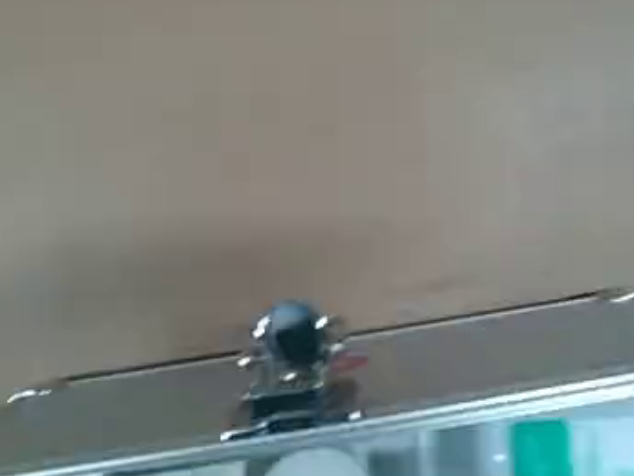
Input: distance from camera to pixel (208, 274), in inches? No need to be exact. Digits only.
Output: 11
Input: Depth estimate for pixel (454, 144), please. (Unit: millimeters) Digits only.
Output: 266
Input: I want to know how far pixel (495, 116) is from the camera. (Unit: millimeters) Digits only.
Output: 265
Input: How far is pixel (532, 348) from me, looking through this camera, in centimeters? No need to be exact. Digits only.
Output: 20
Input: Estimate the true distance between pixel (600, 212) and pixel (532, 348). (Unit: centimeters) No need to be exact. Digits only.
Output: 9
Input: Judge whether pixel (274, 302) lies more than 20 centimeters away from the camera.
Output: Yes.
